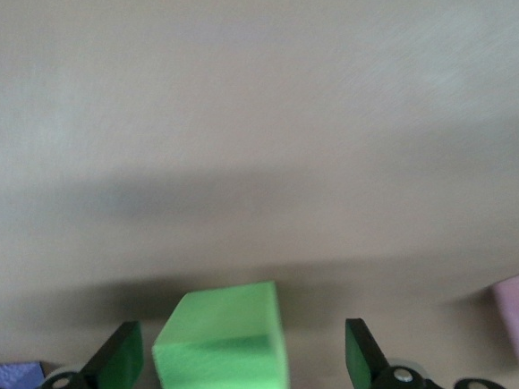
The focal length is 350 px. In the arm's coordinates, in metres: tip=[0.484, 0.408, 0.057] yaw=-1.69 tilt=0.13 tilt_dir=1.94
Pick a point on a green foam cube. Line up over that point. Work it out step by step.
Green foam cube: at (224, 358)
Spot straight below the gripper: (247, 316)
Gap right in the picture ≈ -0.009 m
Gap up in the picture ≈ -0.015 m
Picture right, in the arm's axes = (cos(yaw), sin(yaw)) = (cos(-1.69), sin(-1.69)) = (-0.119, -0.993)
Picture up, in the arm's axes = (-sin(yaw), cos(yaw)) = (0.993, -0.119)
Move = gap right × picture right + gap up × picture up = -0.009 × (-0.119, -0.993) + (-0.015) × (0.993, -0.119) = (-0.014, 0.011) m
Goal = tip + move = (0.484, 0.408) + (-0.014, 0.011) = (0.470, 0.419) m
Length of the move = √((-0.014)² + 0.011²) = 0.018 m
Lined up before the move (within 0.02 m)? 0.018 < 0.02, so yes
